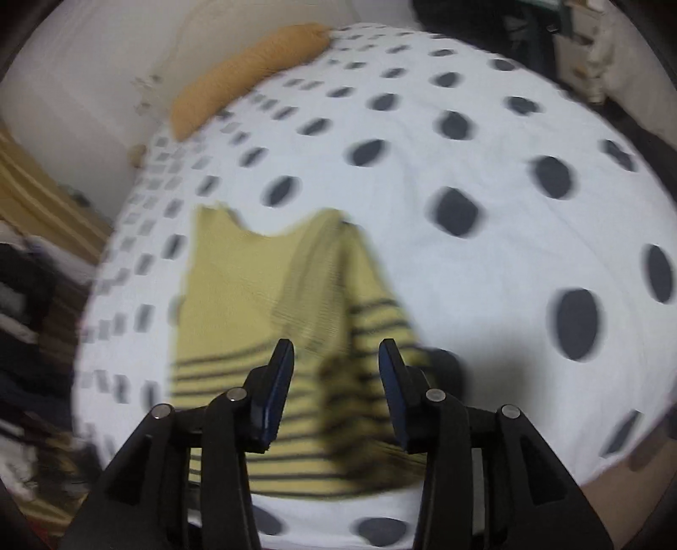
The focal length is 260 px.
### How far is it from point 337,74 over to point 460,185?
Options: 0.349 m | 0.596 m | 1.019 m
0.596 m

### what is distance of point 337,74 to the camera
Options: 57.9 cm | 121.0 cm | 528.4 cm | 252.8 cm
57.9 cm

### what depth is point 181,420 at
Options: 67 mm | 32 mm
67 mm

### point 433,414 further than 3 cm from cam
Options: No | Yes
Yes

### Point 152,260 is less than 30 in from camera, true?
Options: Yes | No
Yes

